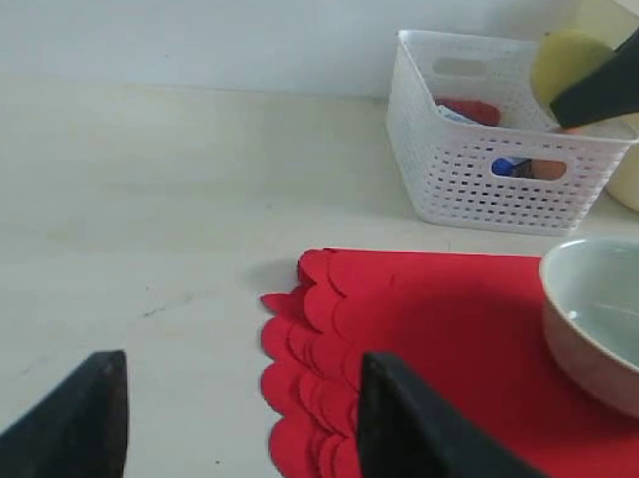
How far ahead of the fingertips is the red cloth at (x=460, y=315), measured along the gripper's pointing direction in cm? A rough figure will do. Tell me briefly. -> 25cm or so.
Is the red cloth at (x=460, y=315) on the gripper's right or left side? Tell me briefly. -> Right for the red cloth at (x=460, y=315).
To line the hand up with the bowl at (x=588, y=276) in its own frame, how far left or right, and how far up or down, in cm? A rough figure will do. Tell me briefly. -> Move 21cm to the right and 9cm down.
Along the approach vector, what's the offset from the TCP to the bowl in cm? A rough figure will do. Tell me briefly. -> About 25cm, forward only.
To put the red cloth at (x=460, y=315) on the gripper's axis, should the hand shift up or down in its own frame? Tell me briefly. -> Move down.
